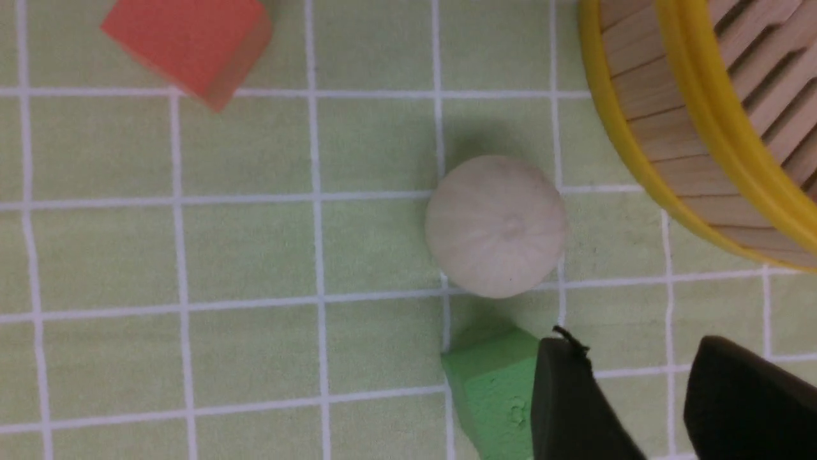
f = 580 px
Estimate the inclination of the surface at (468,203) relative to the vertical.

around 60°

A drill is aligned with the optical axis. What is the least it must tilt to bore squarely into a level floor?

around 11°

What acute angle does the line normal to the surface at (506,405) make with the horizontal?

around 86°

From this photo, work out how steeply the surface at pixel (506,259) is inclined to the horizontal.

around 18°

